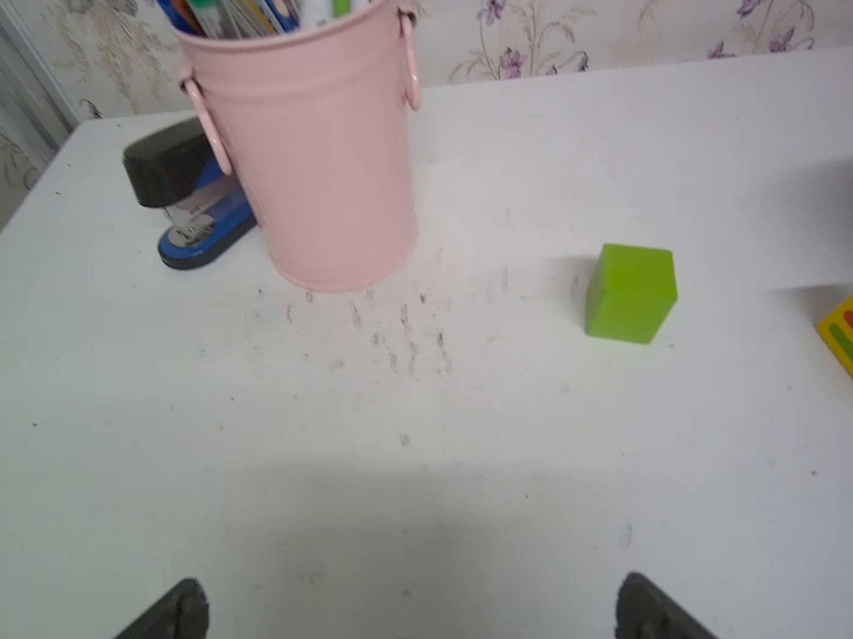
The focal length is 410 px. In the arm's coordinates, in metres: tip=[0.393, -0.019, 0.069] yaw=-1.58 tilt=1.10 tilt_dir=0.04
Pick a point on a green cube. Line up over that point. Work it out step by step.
Green cube: pixel (630, 293)
Where the gripper would land: (431, 626)
Error right in the picture ~ 0.090 m
Error up in the picture ~ 0.112 m
Picture right, in the arm's axes = (cos(yaw), sin(yaw)) = (cos(-1.58), sin(-1.58)) = (-0.009, -1.000)
Picture up, in the arm's axes = (-sin(yaw), cos(yaw)) = (1.000, -0.009)
Move = error right * picture right + error up * picture up = 0.090 * (-0.009, -1.000) + 0.112 * (1.000, -0.009) = (0.111, -0.091) m
New position = tip + move = (0.393, -0.019) + (0.111, -0.091) = (0.504, -0.110) m
Distance to move = sqrt(0.111**2 + (-0.091)**2) = 0.144 m
Lined up to begin with (within 0.02 m)? 0.144 >= 0.02, so no
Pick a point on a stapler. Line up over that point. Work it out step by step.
Stapler: pixel (188, 191)
Where the gripper would land: (431, 626)
Error right in the picture ~ -0.128 m
Error up in the picture ~ 0.192 m
Picture right, in the arm's axes = (cos(yaw), sin(yaw)) = (cos(-1.58), sin(-1.58)) = (-0.009, -1.000)
Picture up, in the arm's axes = (-sin(yaw), cos(yaw)) = (1.000, -0.009)
Move = error right * picture right + error up * picture up = -0.128 * (-0.009, -1.000) + 0.192 * (1.000, -0.009) = (0.193, 0.126) m
New position = tip + move = (0.393, -0.019) + (0.193, 0.126) = (0.586, 0.107) m
Distance to move = sqrt(0.193**2 + 0.126**2) = 0.230 m
Lined up to begin with (within 0.02 m)? 0.230 >= 0.02, so no
